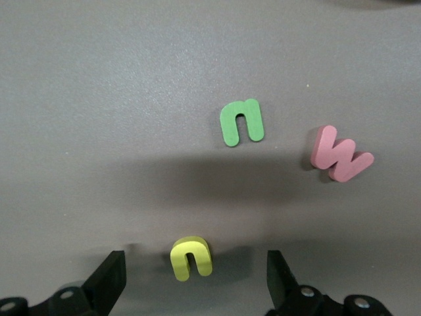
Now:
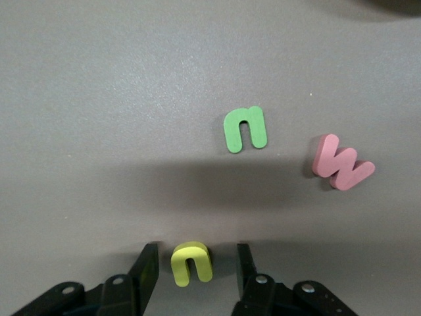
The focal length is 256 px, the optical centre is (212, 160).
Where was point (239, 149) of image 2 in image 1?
[236, 143]
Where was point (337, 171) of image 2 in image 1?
[336, 163]
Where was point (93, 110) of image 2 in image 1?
[88, 107]
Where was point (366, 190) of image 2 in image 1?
[365, 181]
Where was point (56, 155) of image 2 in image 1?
[54, 152]
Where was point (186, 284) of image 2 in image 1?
[186, 279]
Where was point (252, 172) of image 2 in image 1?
[250, 165]
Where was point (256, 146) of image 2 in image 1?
[253, 139]
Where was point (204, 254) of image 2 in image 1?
[203, 248]
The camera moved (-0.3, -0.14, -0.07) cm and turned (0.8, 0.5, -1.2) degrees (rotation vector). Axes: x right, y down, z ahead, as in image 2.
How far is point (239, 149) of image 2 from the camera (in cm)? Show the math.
Same point in image 1: (236, 143)
Lens distortion: small
Corrected for the turn = (236, 143) rotated by (-0.8, -0.5, 1.2) degrees = (234, 147)
Disparity in x = 234 − 239 = -5 px, too small to triangulate
Depth by eye ≈ 14.6 cm
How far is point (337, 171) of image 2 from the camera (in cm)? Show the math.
Same point in image 1: (336, 163)
Lens distortion: small
Corrected for the turn = (336, 163) rotated by (-0.8, -0.5, 1.2) degrees = (333, 169)
Disparity in x = 333 − 337 = -4 px, too small to triangulate
Depth by eye ≈ 15.0 cm
